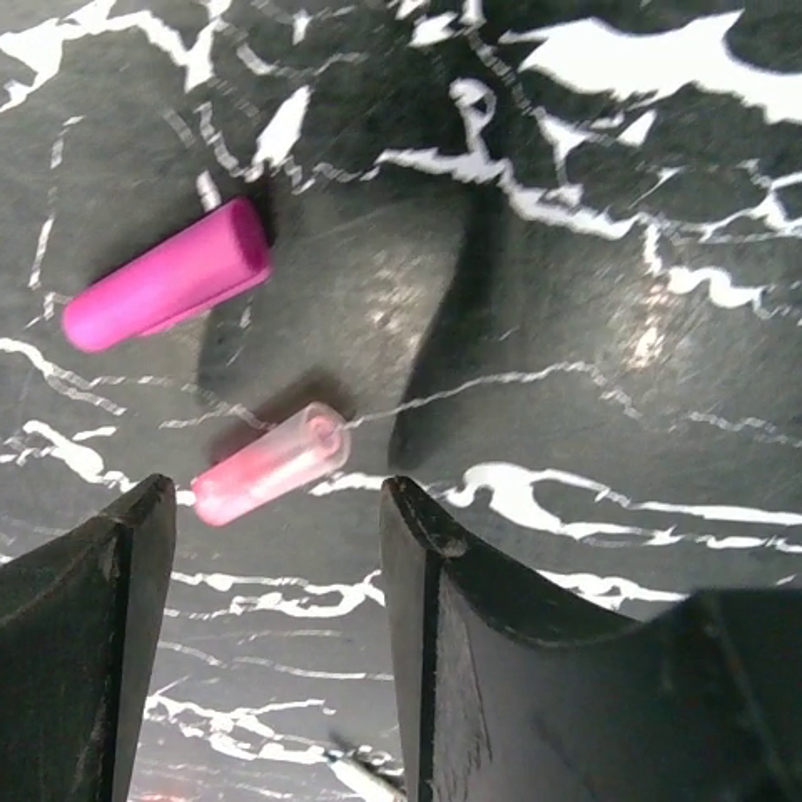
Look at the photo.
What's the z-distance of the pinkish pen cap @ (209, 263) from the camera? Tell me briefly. 4.3 in or so.
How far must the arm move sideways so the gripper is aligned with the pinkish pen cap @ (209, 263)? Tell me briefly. Approximately 0.3 in to the left.
